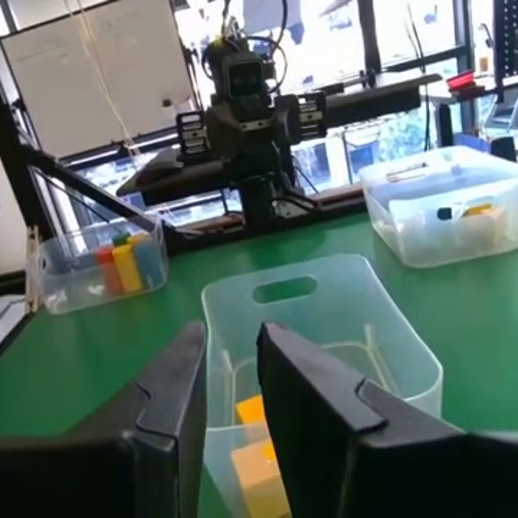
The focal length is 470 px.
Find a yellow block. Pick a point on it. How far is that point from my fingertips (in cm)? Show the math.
Where the fingertips would meet: pixel (239, 340), depth ≈ 10.9 cm
Yellow block: pixel (124, 261), depth ≈ 64.7 cm
Ahead = object depth - fingertip depth = 64.7 - 10.9 = 53.8 cm
Right of the fingertips ≈ -10.6 cm
Down from the fingertips ≈ -1.7 cm
Distance = √(ahead² + right² + down²) = √(53.8² + (-10.6)² + (-1.7)²) = 54.9 cm
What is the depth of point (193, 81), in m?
2.898
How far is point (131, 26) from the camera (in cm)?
284.9
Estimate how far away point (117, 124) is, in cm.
307.5
